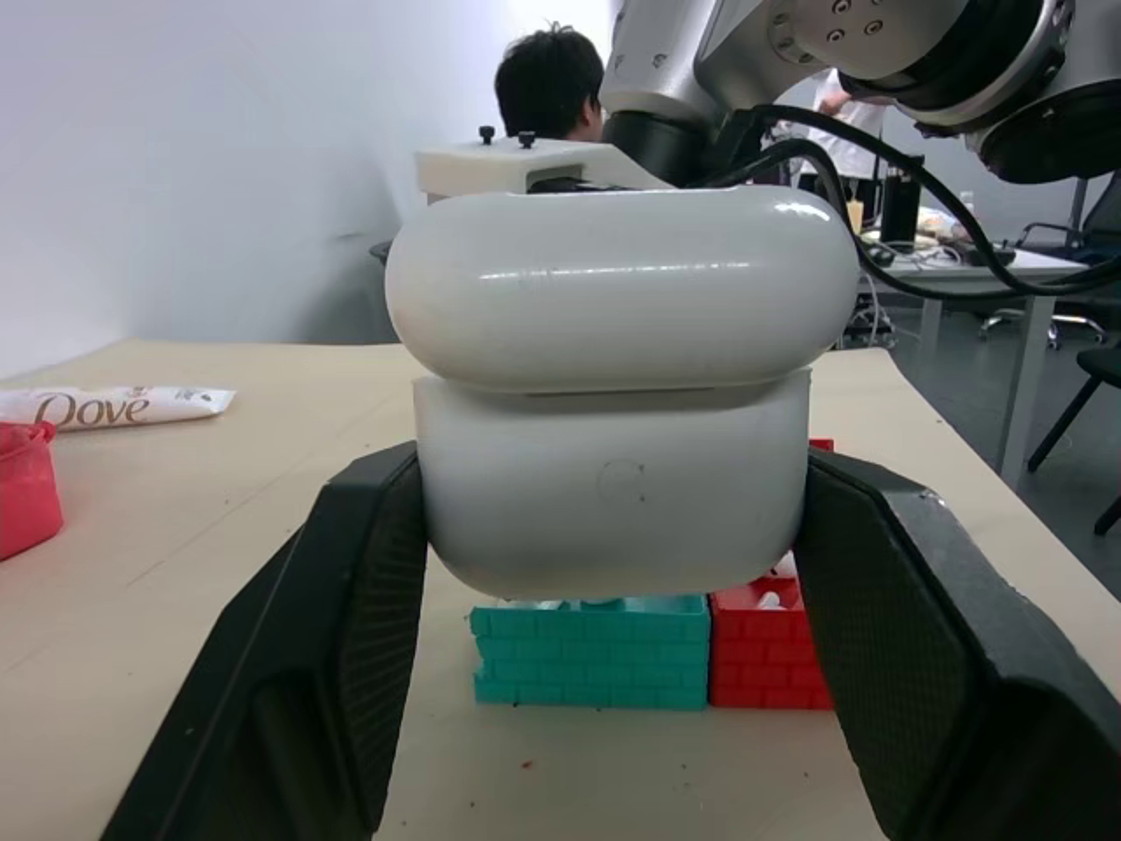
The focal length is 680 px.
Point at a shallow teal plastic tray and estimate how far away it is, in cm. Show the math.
Location: (627, 652)
Opposite edges: (480, 652), (708, 652)
Size in pixels = 708 − 480 = 228 px
Actual size ≈ 7.4 cm
Depth = focal length × actual size / size in pixels = 680 × 7.4 / 228 = 22.1 cm
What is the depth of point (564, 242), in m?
0.076
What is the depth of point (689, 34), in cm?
23.8
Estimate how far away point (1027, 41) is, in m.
0.227
